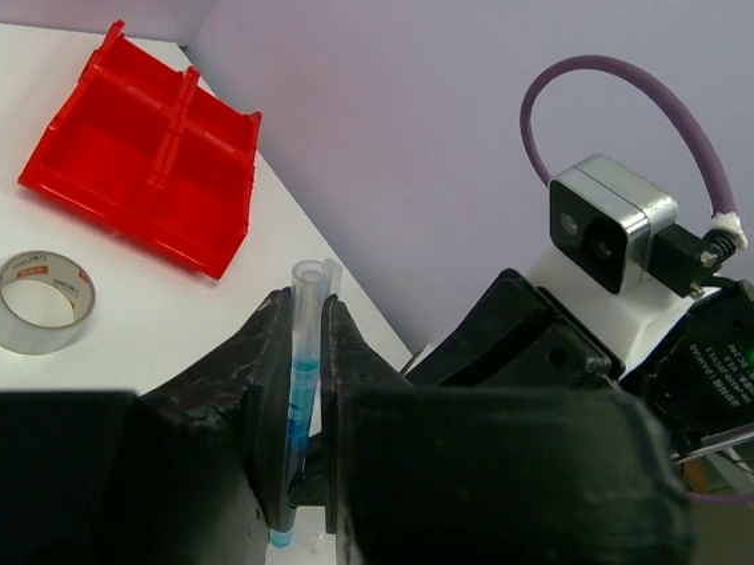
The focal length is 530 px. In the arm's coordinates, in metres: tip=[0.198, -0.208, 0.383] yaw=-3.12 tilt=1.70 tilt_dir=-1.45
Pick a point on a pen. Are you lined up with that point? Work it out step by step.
Pen: at (303, 339)
Going straight down, the gripper lands at: (306, 308)
Offset right in the image ≈ 0.005 m
Offset up in the image ≈ -0.003 m
Image right, in the arm's axes = (cos(yaw), sin(yaw)) = (cos(-3.12), sin(-3.12)) = (-1.000, -0.022)
Image up, in the arm's axes = (-sin(yaw), cos(yaw)) = (0.022, -1.000)
Move = offset right × image right + offset up × image up = 0.005 × (-1.000, -0.022) + (-0.003) × (0.022, -1.000) = (-0.005, 0.003) m
Goal = tip + move = (0.198, -0.208) + (-0.005, 0.003) = (0.193, -0.205) m
Distance to move = √((-0.005)² + 0.003²) = 0.006 m
Lined up (within 0.02 m)? 0.006 < 0.02, so yes
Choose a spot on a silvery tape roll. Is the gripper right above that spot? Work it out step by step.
Silvery tape roll: at (37, 303)
Going straight down, the gripper lands at: (306, 308)
Offset right in the image ≈ -0.048 m
Offset up in the image ≈ 0.234 m
Image right, in the arm's axes = (cos(yaw), sin(yaw)) = (cos(-3.12), sin(-3.12)) = (-1.000, -0.022)
Image up, in the arm's axes = (-sin(yaw), cos(yaw)) = (0.022, -1.000)
Move = offset right × image right + offset up × image up = -0.048 × (-1.000, -0.022) + 0.234 × (0.022, -1.000) = (0.053, -0.233) m
Goal = tip + move = (0.198, -0.208) + (0.053, -0.233) = (0.251, -0.441) m
Distance to move = √(0.053² + (-0.233)²) = 0.239 m
Lined up (within 0.02 m)? 0.239 ≥ 0.02, so no
